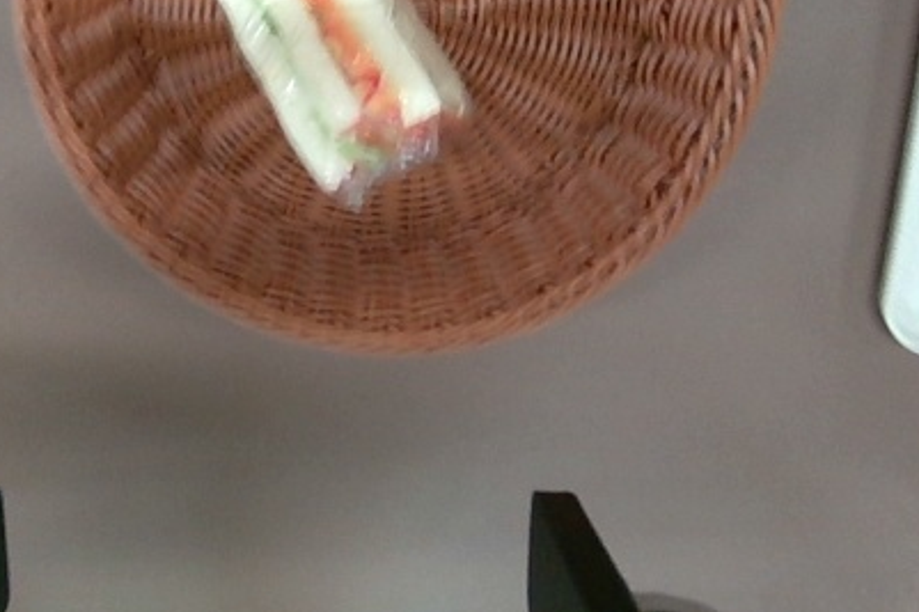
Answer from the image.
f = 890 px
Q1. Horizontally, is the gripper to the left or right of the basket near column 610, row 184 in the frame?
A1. left

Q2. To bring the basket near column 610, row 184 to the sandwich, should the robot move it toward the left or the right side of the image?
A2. left

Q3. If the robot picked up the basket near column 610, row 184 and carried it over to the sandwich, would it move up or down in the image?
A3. up

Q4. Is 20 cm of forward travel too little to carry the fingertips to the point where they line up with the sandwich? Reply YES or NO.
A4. NO

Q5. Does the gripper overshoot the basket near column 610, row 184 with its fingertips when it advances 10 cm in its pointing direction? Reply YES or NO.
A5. NO

